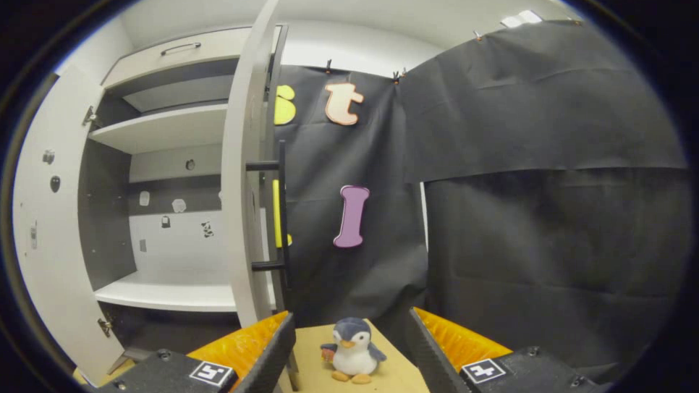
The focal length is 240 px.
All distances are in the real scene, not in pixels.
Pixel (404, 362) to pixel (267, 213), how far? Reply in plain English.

The distance of pixel (404, 362) from pixel (267, 213) is about 75.1 centimetres.

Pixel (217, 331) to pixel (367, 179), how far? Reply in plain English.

The distance of pixel (217, 331) from pixel (367, 179) is about 85.0 centimetres.

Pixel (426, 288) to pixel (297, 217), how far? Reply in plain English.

The distance of pixel (426, 288) from pixel (297, 217) is about 69.4 centimetres.

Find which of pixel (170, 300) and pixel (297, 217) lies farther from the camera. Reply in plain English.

Between pixel (170, 300) and pixel (297, 217), the more distant from the lens is pixel (297, 217).

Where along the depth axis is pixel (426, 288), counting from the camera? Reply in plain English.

From the viewpoint of this photo, pixel (426, 288) is 96.0 centimetres away.

